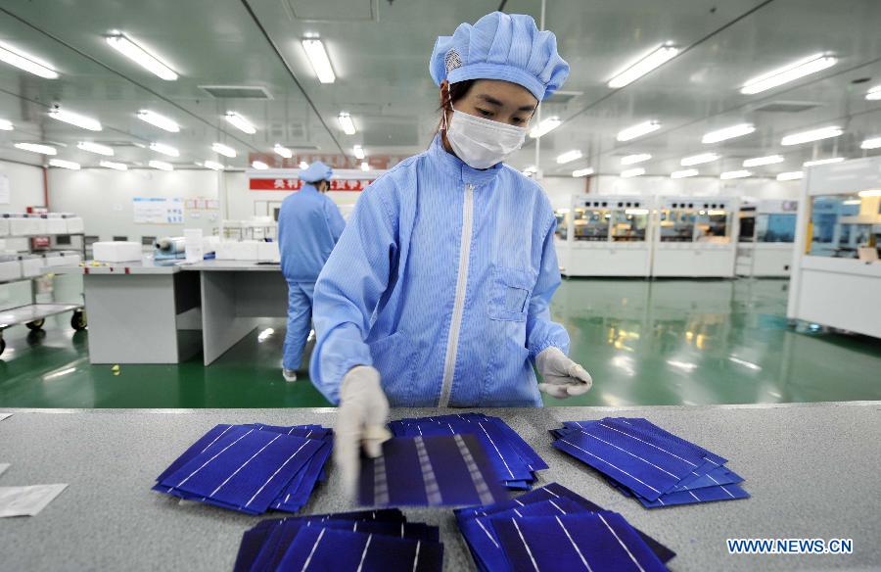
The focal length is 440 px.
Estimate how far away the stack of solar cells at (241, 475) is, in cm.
78.7
